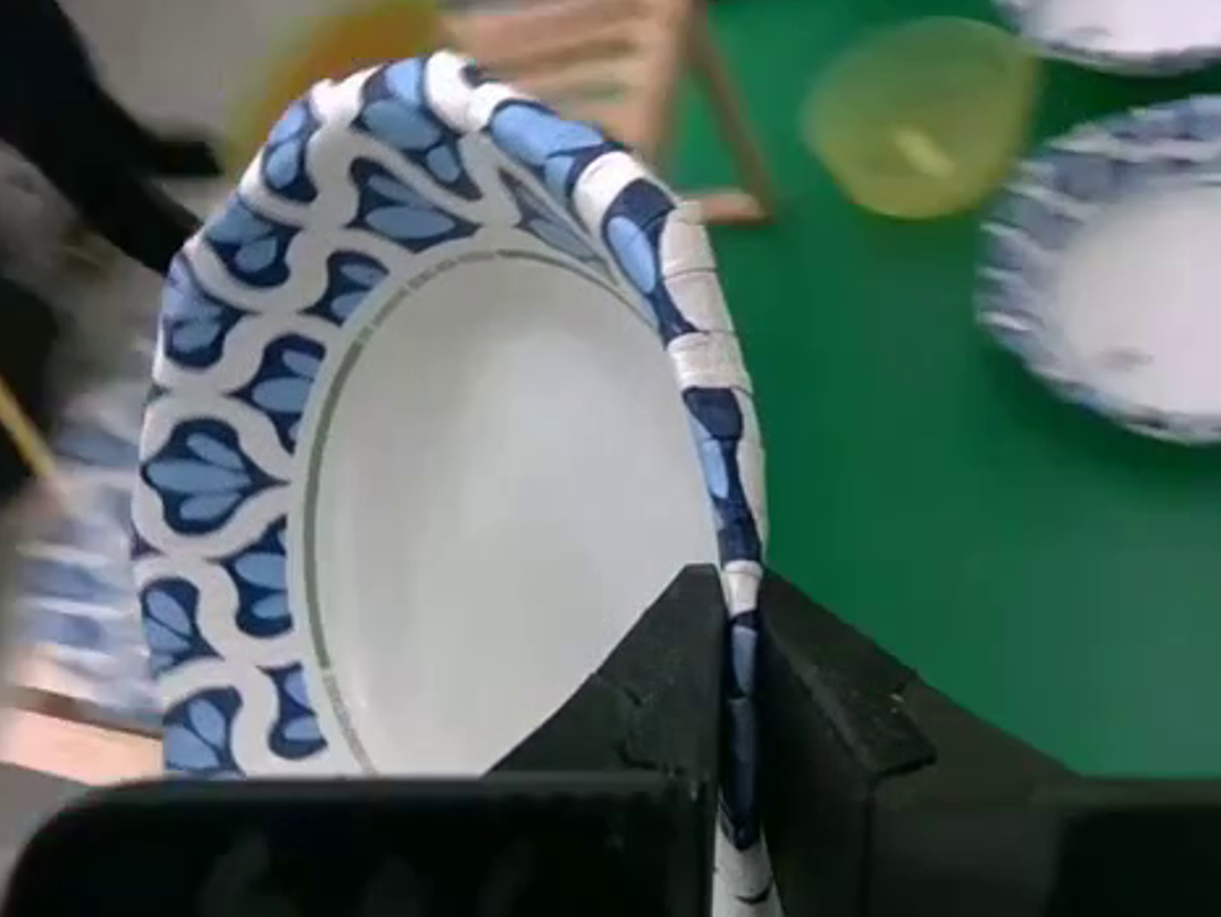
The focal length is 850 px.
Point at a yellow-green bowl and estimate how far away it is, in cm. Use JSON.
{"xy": [920, 100], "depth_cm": 50.7}
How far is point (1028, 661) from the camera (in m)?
0.371
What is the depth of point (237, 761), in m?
0.180
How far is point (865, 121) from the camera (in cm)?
51.0
